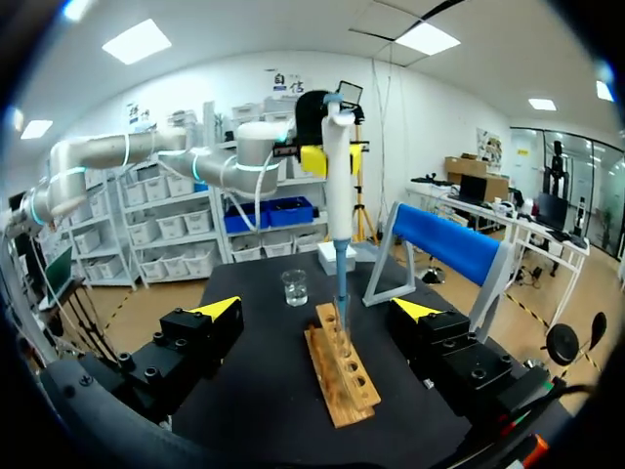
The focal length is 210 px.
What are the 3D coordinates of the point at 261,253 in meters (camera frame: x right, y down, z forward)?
(-0.570, 0.252, 2.053)

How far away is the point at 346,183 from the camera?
0.188 meters

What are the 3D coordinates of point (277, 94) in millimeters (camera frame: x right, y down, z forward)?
(-457, -1576, 2016)

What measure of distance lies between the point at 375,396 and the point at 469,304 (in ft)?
5.688

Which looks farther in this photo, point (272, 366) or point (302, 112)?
point (272, 366)

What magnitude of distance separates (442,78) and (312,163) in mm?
3875

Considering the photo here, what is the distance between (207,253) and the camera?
1882 mm

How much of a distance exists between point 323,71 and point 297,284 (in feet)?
8.541

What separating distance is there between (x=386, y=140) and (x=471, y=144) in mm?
2052

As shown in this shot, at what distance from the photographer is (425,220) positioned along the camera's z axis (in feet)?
1.149

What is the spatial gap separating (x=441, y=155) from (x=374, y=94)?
4.887 feet

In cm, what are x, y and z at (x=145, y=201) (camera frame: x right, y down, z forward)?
(-181.4, -28.8, 161.7)

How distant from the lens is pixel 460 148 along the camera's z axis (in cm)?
280.0

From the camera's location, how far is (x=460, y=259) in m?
0.262

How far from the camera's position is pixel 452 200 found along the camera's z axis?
172.0 cm

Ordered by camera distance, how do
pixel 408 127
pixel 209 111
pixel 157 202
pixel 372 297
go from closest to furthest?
1. pixel 372 297
2. pixel 209 111
3. pixel 157 202
4. pixel 408 127

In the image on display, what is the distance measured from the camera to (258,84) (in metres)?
1.920

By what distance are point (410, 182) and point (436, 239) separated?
2.317 m

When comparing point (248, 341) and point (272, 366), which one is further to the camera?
point (248, 341)

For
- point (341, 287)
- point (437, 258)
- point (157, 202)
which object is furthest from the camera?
point (157, 202)

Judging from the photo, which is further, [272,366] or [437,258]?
[272,366]

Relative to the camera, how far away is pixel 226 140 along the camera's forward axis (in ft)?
5.907

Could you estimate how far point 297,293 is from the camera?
0.521m
